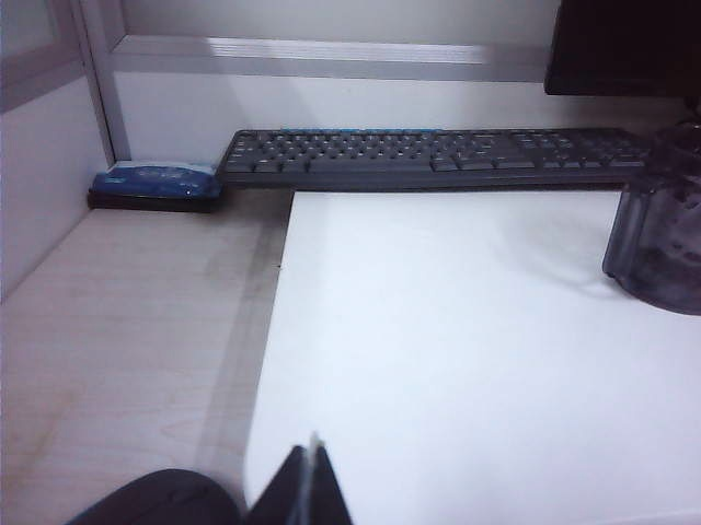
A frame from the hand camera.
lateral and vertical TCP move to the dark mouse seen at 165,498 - left 8 centimetres and down 12 centimetres
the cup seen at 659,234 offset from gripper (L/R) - right 19 centimetres
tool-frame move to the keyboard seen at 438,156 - right 8 centimetres, down 6 centimetres and forward 40 centimetres
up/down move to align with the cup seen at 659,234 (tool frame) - down 5 centimetres
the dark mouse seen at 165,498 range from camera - 22 centimetres
